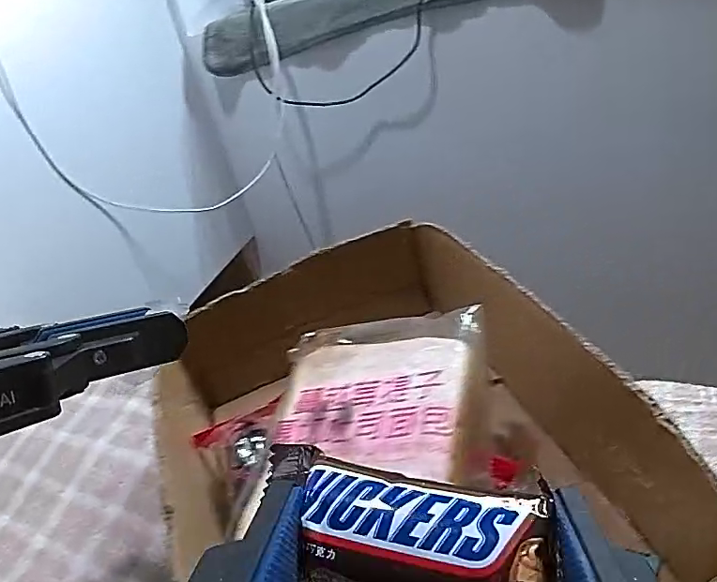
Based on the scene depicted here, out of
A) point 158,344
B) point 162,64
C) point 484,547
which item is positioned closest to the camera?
point 484,547

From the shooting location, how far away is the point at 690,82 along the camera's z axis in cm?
50.5

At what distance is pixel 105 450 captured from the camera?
0.345 meters

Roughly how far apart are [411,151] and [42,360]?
1.968 ft

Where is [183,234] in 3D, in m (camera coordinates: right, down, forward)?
(-0.232, -0.077, 0.743)

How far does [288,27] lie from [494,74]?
0.252 meters

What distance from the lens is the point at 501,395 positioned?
0.285 m

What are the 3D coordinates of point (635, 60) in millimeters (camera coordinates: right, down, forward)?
(279, -249, 519)

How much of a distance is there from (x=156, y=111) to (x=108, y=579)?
588 millimetres

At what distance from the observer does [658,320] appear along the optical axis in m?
0.675

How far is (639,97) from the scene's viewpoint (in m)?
0.538

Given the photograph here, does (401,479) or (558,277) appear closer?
(401,479)

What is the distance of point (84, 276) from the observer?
1.964 feet

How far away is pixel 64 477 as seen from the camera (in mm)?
335

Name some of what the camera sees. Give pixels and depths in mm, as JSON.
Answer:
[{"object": "box", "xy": [613, 379], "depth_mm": 197}]

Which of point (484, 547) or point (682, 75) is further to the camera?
point (682, 75)

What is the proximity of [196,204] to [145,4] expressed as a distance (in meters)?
0.285

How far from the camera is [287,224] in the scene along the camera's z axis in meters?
0.836
